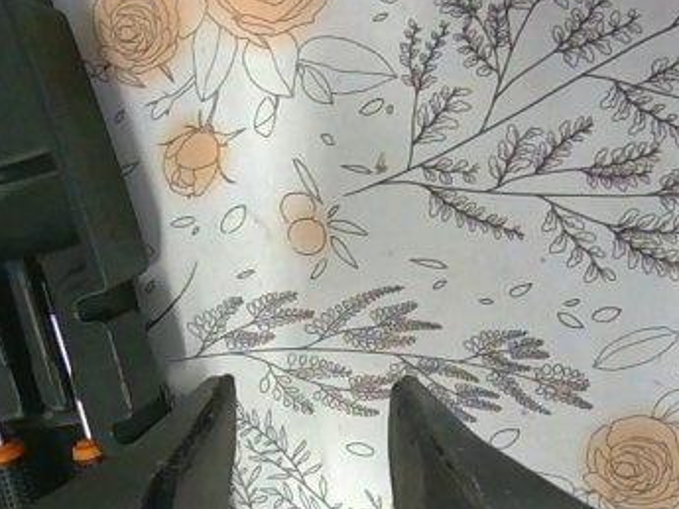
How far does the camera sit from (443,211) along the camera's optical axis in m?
0.20

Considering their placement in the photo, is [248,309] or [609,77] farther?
[248,309]

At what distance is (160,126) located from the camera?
0.700ft

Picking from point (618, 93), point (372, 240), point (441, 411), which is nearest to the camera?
point (441, 411)

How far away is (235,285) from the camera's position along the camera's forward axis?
0.21 meters

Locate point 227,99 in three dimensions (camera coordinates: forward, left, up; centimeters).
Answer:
(20.7, 3.0, 4.1)

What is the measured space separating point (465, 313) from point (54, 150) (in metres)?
0.11

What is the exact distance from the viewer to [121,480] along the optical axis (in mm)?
91

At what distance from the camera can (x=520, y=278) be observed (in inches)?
7.68

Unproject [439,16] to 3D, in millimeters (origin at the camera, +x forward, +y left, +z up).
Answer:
(191, -24, 57)

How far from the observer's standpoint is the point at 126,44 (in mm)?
212

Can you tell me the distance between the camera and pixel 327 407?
0.701ft

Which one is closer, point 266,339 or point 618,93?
point 618,93

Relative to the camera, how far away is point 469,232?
0.20 m

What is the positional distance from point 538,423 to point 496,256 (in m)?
0.04

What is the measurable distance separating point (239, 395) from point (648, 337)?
0.11 meters

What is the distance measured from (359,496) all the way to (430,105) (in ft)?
0.36

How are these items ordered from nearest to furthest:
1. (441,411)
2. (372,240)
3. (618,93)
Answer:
1. (441,411)
2. (618,93)
3. (372,240)

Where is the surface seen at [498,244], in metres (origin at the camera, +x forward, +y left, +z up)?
(0.195, -0.040, 0.002)

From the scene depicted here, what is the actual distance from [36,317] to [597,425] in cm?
15.0

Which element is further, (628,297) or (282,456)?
(282,456)

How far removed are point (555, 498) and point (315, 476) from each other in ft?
0.46

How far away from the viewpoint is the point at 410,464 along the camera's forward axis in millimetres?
118
